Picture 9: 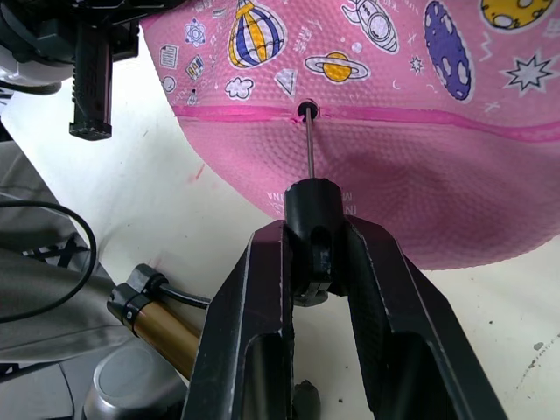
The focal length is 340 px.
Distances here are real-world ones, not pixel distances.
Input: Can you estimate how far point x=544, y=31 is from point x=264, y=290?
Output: 76 mm
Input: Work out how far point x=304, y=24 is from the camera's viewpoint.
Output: 109 mm
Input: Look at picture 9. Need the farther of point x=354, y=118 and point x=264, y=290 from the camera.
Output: point x=354, y=118
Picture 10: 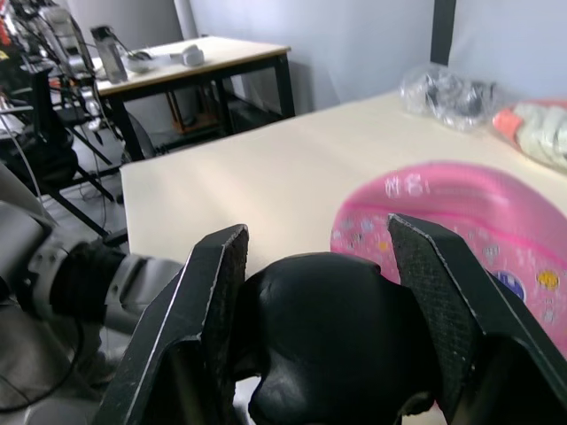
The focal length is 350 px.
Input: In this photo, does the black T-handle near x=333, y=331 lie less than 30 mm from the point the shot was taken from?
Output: nope
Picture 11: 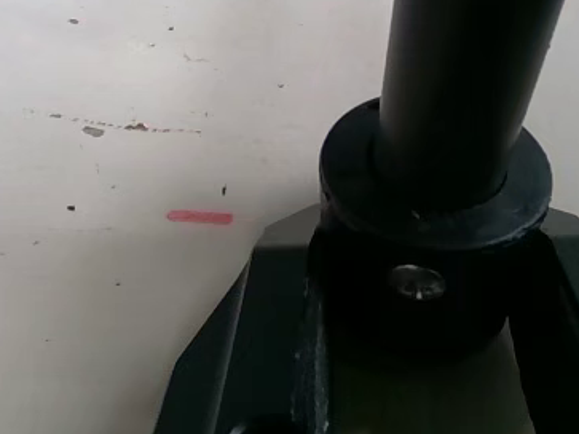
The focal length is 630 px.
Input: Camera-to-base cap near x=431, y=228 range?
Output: 69 mm
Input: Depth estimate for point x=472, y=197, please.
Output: 70 mm
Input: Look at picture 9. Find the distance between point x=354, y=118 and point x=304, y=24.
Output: 35 mm
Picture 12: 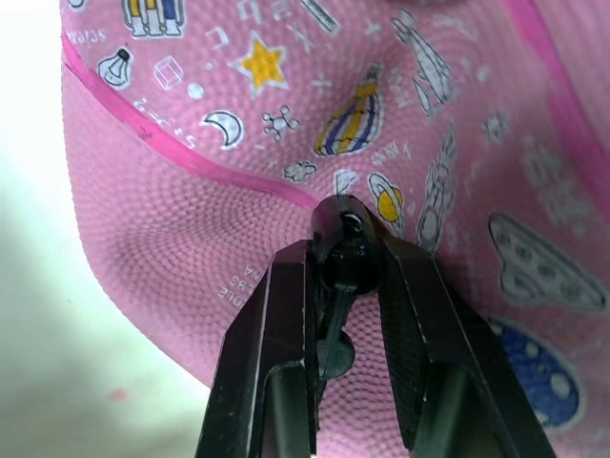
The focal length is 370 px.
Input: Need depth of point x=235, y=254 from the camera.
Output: 104 mm
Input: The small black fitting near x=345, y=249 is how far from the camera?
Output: 84 mm
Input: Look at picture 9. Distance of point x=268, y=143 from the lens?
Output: 118 mm
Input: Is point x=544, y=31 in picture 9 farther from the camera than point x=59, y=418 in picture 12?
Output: nope
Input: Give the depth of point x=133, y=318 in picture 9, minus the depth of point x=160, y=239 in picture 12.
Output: 146 mm
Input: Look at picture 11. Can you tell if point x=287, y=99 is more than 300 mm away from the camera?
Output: nope
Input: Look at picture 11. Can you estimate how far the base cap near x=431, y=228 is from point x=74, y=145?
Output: 81 mm
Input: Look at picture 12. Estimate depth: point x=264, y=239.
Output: 104 mm
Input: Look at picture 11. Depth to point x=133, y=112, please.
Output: 129 mm
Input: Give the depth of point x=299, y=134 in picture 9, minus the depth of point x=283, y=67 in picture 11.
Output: -23 mm
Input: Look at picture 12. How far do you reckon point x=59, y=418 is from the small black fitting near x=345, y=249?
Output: 125 mm
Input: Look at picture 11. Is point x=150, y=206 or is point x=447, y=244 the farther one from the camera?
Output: point x=150, y=206
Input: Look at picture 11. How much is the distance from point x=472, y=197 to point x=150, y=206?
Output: 64 mm
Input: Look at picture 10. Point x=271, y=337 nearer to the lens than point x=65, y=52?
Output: yep
